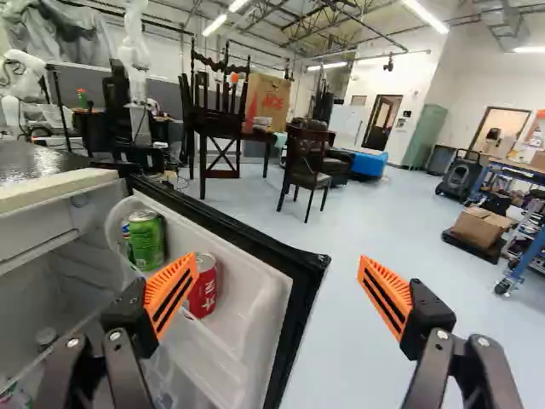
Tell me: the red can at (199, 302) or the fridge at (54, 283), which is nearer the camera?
The red can
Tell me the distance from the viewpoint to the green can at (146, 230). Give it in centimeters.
Roughly 38.4 cm
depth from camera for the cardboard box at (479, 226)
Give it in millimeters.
Roughly 2201 mm
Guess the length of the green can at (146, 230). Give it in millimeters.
Roughly 121 mm
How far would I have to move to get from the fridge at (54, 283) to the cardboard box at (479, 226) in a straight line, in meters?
Roughly 3.290 m
